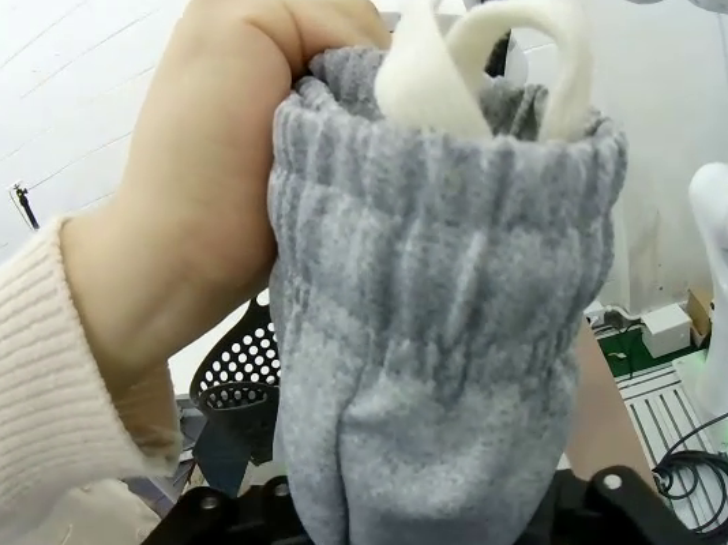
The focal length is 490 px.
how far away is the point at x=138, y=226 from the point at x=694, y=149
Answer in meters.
1.953 m.
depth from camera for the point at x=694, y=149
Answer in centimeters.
150.5 cm.
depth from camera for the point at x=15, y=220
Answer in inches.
77.8 in.
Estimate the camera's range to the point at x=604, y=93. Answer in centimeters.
149.4 cm.
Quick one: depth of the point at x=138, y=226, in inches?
3.7 in.
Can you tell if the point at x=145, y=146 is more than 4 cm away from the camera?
Yes.
